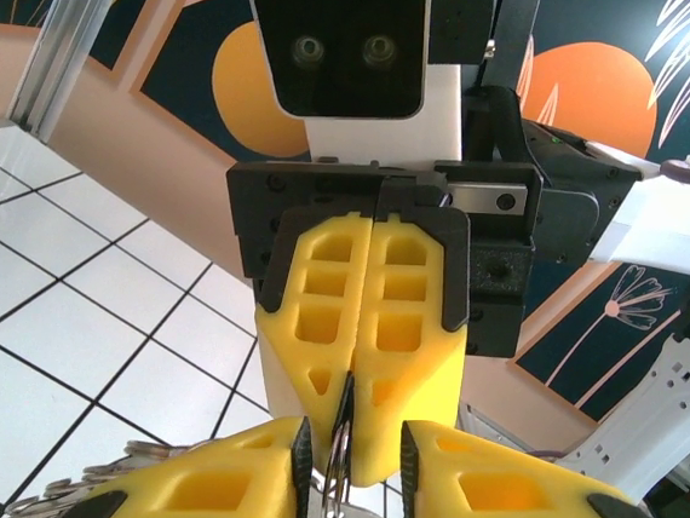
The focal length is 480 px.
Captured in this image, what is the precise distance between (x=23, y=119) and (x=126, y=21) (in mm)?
197

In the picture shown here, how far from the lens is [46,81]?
63.8 cm

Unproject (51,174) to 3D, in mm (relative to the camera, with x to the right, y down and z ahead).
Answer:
(-352, -101, 575)

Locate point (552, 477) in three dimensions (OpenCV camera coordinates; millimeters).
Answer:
(30, 31, 67)

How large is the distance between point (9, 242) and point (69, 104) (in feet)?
0.990

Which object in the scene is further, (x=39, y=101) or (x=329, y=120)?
(x=39, y=101)

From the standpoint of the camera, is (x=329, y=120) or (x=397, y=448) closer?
(x=397, y=448)

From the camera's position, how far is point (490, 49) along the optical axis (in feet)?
0.437

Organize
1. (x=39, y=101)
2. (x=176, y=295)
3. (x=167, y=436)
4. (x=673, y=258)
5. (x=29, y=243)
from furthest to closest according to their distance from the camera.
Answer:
1. (x=39, y=101)
2. (x=176, y=295)
3. (x=29, y=243)
4. (x=167, y=436)
5. (x=673, y=258)

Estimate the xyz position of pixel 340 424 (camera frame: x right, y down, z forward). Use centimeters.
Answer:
(-0.1, 3.4, 9.7)

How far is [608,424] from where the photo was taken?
44.1 centimetres

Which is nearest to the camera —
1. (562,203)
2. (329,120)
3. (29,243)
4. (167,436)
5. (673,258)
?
(329,120)

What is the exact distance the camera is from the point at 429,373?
0.337 ft

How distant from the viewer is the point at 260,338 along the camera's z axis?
0.116m

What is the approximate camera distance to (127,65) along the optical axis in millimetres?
648

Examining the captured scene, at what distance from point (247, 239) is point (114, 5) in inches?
24.20

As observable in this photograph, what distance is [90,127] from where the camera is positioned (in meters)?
0.681

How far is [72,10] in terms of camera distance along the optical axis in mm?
600

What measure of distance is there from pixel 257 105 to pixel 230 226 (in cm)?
18.2

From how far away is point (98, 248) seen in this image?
20.76 inches

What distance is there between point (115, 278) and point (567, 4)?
0.617 m

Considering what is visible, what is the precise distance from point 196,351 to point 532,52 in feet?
1.777

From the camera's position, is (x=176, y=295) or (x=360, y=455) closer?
(x=360, y=455)
